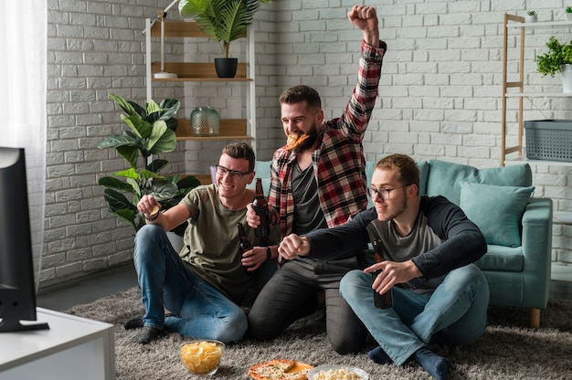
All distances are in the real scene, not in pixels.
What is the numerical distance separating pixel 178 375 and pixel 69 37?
8.82ft

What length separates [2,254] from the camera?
6.88 ft

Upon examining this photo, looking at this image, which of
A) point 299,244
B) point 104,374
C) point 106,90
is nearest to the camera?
point 104,374

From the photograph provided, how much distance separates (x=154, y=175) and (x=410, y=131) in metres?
2.07

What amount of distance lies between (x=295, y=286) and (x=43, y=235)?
6.29 feet

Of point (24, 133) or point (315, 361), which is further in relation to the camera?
point (24, 133)

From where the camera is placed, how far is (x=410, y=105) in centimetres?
566

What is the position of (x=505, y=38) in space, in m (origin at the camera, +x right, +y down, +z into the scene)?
(1.36, -0.93, 4.79)

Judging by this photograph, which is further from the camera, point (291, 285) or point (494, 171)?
point (494, 171)

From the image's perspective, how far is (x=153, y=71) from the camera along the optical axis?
5.42 metres

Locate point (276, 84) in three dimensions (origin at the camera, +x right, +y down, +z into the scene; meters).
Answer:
(-0.08, -0.85, 6.24)

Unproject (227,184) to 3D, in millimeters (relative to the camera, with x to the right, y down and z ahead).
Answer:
(-281, -24, 3752)

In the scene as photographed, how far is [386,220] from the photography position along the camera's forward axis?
11.1 feet

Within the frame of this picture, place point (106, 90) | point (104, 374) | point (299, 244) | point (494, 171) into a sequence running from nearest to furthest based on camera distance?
point (104, 374)
point (299, 244)
point (494, 171)
point (106, 90)

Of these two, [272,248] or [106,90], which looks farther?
[106,90]

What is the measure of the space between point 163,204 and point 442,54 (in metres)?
2.30

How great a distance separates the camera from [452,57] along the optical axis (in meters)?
5.44

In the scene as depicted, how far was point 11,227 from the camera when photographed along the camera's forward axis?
2.06 m

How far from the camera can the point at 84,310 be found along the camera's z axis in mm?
4297

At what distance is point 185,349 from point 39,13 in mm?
2431

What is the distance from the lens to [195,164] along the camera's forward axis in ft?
19.7

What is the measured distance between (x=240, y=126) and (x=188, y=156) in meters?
0.71

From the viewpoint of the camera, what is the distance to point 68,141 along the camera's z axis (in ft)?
16.8
